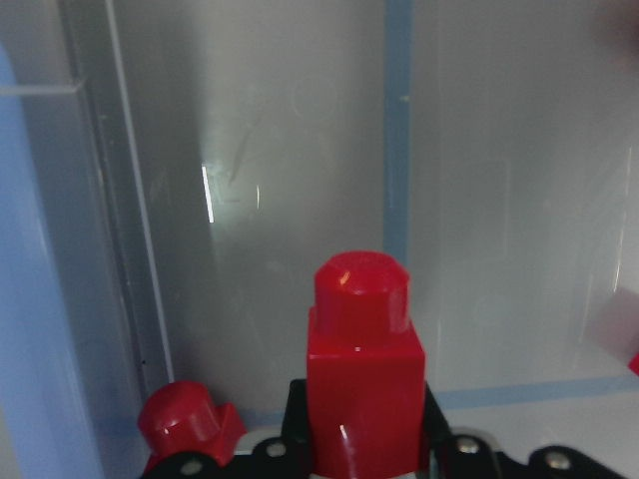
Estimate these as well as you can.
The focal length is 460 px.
In the real scene, the spot at pixel (444, 144) and the spot at pixel (621, 25) are separated by 3 inches, point to point.
The estimated depth of the spot at pixel (431, 341) from the camera is 8 inches.
As far as I can tell, the spot at pixel (515, 83) is 7 inches from the camera.
